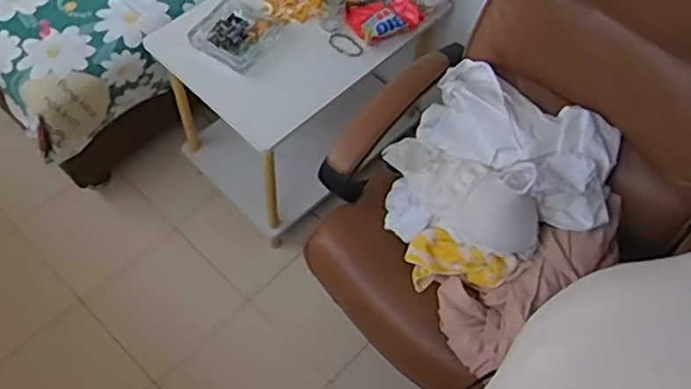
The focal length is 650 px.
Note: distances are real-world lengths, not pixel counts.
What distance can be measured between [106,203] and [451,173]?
0.96 meters

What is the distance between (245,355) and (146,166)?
55.1cm

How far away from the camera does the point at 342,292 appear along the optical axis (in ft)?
4.08

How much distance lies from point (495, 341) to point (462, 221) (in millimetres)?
211

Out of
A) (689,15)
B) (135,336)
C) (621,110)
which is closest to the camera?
(689,15)

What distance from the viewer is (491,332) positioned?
1092mm

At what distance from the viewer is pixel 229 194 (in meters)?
1.63

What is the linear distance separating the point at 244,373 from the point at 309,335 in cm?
17.4

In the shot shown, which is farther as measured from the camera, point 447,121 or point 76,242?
point 76,242

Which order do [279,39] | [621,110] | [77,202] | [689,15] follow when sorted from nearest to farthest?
[689,15]
[621,110]
[279,39]
[77,202]

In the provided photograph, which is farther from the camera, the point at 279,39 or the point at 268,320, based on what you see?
the point at 268,320

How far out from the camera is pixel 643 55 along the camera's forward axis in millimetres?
1090

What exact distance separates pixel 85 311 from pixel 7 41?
62.9 cm

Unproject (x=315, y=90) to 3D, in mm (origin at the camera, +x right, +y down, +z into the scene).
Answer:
(-61, -211, 1316)

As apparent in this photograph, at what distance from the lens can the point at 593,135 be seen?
3.741 feet

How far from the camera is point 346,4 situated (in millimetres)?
1347

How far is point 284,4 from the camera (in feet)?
4.56

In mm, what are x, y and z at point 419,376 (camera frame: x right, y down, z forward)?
(135, 330, 1182)

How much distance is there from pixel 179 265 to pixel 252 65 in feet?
1.86

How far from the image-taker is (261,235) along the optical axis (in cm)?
163.3

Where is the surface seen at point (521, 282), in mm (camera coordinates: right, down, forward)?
(299, 149, 1103)

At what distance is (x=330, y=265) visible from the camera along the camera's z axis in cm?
124.4

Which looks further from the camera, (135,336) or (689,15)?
(135,336)
